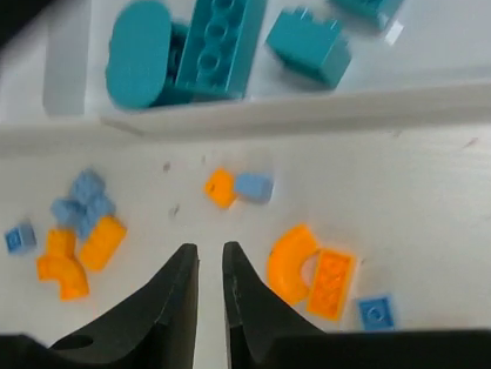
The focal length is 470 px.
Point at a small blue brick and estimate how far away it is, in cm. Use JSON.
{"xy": [254, 188], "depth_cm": 23.4}
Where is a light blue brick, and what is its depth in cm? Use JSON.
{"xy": [19, 239], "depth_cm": 30.8}
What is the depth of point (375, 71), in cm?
22.7
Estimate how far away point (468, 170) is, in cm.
20.7
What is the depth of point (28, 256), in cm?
31.5
